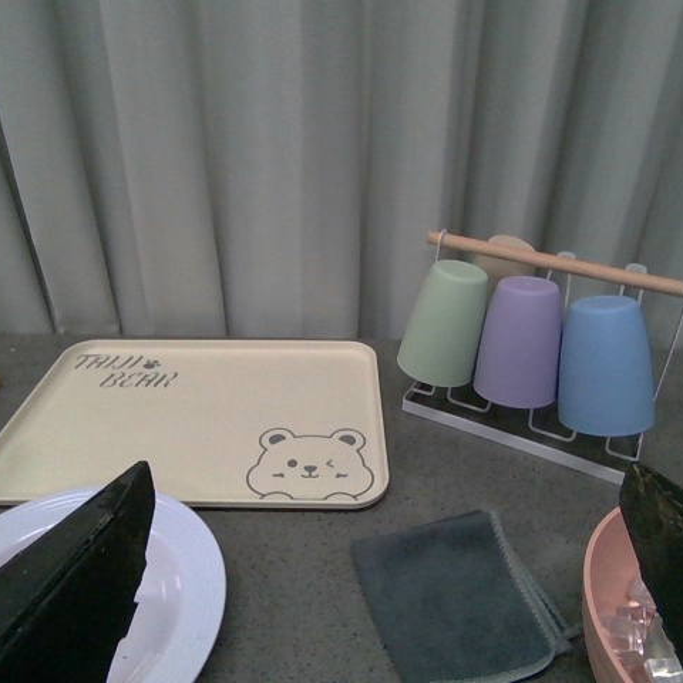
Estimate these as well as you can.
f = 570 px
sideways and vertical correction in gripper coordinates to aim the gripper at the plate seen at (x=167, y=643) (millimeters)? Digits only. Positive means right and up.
(-113, -278)

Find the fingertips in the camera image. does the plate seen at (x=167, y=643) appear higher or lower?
lower

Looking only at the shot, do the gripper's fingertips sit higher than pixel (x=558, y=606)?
yes

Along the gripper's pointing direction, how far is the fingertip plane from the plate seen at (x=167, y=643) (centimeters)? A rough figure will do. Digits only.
14

